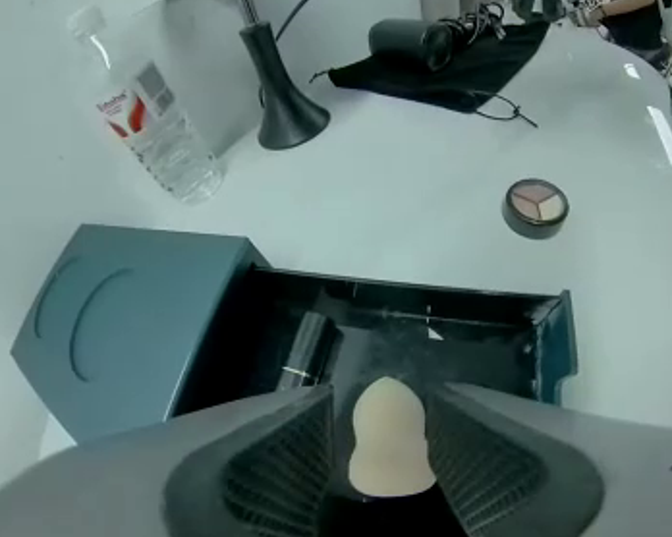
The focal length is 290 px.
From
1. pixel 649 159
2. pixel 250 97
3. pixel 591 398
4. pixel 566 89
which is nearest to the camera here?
pixel 591 398

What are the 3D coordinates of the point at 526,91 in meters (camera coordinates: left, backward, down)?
(-0.240, -0.287, -0.229)

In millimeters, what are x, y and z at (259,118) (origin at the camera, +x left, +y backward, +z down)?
(124, -423, -231)

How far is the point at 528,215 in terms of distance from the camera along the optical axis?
0.605 ft

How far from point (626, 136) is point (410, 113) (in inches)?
10.21

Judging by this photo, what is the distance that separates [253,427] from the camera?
0.269ft

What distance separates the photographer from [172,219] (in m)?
0.339

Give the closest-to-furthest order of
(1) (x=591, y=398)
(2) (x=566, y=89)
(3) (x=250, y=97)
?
(1) (x=591, y=398) → (2) (x=566, y=89) → (3) (x=250, y=97)

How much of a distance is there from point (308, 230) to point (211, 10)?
334mm

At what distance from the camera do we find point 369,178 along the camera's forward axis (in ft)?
0.902

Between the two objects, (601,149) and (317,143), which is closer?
(601,149)

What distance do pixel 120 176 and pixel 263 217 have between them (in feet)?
0.587

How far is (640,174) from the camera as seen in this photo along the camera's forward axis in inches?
7.22

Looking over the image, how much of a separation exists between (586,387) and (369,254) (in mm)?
179

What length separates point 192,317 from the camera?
0.524 feet

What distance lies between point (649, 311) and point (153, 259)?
35.5 cm

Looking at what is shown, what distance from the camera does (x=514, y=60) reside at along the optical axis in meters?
0.322

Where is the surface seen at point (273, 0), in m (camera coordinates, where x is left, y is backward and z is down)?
(0.115, -0.358, -0.417)

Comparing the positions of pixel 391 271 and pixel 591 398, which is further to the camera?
pixel 391 271

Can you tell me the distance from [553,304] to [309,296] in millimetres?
146

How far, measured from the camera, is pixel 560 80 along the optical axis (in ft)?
0.933

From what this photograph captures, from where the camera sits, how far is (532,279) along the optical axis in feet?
0.584

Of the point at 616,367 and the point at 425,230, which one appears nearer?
the point at 616,367
